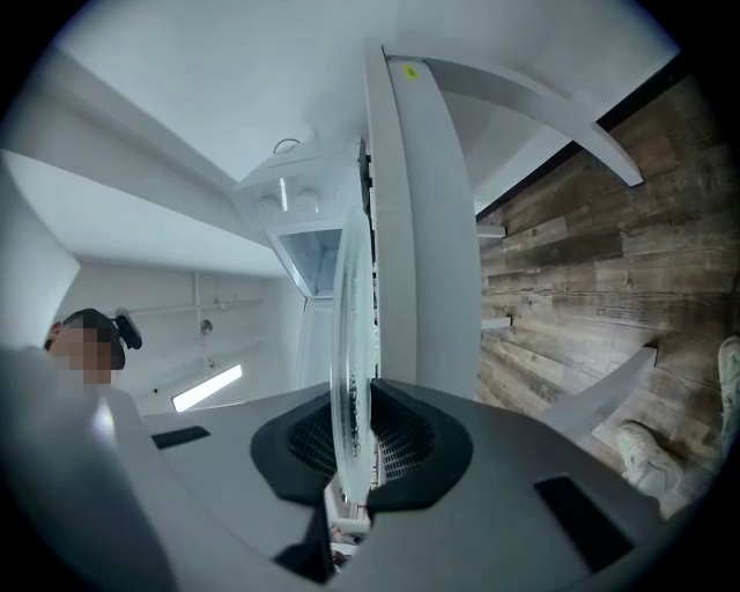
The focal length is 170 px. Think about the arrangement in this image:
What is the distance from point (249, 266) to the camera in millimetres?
1794

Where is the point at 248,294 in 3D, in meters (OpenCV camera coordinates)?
(-2.318, -0.004, 2.941)

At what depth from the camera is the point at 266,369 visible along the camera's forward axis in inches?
135.78

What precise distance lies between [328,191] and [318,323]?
0.435m

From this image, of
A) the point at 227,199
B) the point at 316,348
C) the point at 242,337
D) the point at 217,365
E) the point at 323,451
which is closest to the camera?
the point at 323,451

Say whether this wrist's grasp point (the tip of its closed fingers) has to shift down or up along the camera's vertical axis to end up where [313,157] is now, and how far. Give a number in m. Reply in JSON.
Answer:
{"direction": "up", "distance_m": 0.301}

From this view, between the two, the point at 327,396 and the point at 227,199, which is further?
the point at 227,199

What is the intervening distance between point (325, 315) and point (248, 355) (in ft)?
11.926

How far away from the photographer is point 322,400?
78 mm

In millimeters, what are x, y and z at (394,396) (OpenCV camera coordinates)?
(13, 54, 85)

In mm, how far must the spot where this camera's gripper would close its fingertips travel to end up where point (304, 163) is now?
328

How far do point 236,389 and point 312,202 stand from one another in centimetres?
393.5

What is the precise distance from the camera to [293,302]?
345.4 centimetres

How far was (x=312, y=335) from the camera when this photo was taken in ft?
1.824

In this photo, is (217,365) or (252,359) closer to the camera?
(217,365)

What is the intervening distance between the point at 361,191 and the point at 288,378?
4.202 metres

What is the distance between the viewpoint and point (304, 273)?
1.701ft

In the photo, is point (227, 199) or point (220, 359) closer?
point (227, 199)

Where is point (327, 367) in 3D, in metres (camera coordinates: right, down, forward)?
(-0.129, 0.225, 0.510)

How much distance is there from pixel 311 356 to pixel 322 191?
0.465 meters

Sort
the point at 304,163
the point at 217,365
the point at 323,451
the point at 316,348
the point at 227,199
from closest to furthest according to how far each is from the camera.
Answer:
the point at 323,451, the point at 304,163, the point at 316,348, the point at 227,199, the point at 217,365

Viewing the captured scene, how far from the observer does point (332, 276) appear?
0.668 meters

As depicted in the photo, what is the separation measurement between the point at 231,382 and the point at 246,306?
60.72 inches

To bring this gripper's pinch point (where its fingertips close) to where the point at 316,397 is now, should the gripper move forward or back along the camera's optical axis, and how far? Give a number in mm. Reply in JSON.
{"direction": "back", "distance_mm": 26}

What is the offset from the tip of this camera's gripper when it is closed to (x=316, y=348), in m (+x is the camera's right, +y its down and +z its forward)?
(-0.165, 0.122, 0.430)

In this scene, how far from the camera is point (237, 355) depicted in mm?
2746

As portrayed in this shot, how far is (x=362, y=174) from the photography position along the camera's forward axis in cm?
23.5
